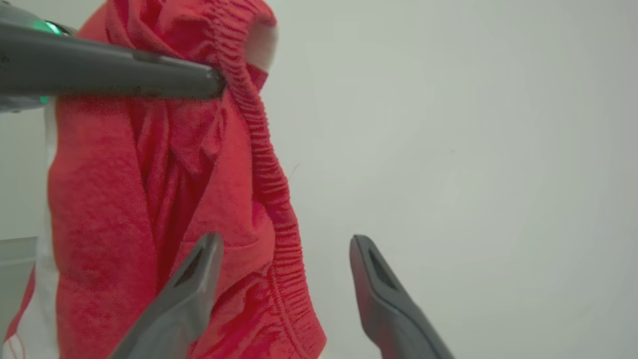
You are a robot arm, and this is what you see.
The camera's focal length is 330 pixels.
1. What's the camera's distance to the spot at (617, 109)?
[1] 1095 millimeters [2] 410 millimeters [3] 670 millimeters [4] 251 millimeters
2
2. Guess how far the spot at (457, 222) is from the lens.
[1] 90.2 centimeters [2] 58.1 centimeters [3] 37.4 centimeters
2
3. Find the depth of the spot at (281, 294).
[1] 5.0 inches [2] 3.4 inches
1
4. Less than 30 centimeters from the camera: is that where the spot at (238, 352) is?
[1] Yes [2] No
1
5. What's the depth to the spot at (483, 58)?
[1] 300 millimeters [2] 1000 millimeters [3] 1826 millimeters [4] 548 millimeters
4
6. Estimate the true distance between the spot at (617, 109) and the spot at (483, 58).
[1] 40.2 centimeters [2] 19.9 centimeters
2
